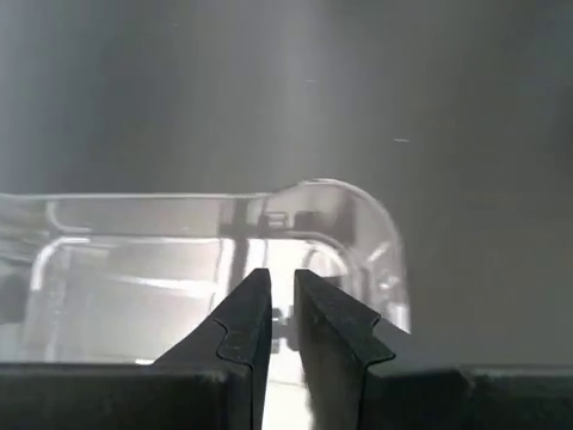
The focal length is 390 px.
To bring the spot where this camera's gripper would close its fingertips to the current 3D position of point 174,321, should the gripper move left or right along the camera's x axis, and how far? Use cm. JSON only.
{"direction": "left", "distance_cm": 7.7}

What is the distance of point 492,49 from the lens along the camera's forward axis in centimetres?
28.1

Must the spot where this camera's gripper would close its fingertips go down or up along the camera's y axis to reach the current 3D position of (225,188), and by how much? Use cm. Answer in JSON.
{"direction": "up", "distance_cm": 3.9}

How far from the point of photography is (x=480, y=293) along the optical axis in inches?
9.77

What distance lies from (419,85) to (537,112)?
7.7 cm

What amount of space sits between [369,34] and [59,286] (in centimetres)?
29.7

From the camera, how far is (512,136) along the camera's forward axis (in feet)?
0.87

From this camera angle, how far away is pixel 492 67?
0.28 meters

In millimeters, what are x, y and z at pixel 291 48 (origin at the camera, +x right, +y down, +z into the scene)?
(3, -127, 297)

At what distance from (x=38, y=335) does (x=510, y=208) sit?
0.34 m

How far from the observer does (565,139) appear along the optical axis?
26.3 centimetres

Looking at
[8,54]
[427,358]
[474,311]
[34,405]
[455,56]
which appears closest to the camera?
[34,405]

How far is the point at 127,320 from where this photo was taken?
0.26 metres

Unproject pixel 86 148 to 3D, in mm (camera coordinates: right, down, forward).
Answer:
(-161, -53, 297)

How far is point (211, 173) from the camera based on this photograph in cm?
28.1

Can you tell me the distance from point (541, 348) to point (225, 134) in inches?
9.64

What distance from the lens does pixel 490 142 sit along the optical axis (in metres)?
0.27

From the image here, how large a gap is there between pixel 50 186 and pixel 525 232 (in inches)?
13.43

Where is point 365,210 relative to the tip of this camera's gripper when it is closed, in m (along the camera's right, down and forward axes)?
(0.051, -0.023, 0.151)

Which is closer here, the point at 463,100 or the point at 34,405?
the point at 34,405

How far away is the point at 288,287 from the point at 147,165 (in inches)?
5.56

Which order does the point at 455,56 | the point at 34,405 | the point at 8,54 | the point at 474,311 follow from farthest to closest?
the point at 8,54
the point at 455,56
the point at 474,311
the point at 34,405

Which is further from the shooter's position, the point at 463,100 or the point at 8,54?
the point at 8,54

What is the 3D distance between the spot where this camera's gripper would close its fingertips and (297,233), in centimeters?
15.4

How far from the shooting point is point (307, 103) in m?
0.29

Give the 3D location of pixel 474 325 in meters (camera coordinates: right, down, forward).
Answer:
(0.114, 0.067, 0.244)

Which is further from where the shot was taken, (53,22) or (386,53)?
(53,22)
